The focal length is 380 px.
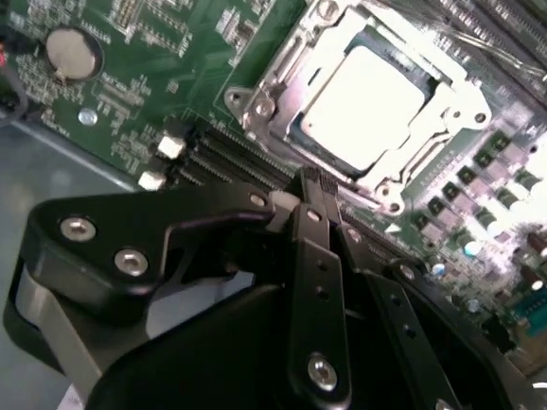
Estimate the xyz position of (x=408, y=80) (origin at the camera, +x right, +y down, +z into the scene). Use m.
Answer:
(0.056, -0.051, 0.154)

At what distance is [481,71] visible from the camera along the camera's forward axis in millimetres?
155

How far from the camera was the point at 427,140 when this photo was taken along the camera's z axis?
165 millimetres

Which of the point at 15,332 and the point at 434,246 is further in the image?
the point at 434,246

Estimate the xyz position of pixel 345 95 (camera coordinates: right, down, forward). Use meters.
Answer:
(0.030, -0.046, 0.157)

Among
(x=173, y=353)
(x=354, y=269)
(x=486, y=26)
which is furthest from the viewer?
(x=486, y=26)

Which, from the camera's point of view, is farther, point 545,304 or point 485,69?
point 545,304

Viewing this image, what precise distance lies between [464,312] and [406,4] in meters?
0.171

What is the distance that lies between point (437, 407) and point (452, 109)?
0.424 ft

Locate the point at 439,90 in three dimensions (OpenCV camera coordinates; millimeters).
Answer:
(69, -48, 154)

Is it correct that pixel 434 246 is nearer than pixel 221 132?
No

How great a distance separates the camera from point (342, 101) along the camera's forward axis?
15.8cm

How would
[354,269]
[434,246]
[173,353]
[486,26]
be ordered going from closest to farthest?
1. [173,353]
2. [354,269]
3. [486,26]
4. [434,246]

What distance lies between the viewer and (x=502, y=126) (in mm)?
166

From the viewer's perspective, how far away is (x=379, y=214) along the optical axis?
0.626ft

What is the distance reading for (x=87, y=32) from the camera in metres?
0.158

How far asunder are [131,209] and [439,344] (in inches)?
3.41

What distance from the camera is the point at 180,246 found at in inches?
3.64

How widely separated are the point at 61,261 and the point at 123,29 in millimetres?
125

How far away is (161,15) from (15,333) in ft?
0.421

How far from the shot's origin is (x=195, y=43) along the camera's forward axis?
0.158 meters

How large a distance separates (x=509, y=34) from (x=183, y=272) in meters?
0.154

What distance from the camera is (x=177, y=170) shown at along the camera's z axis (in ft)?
0.575
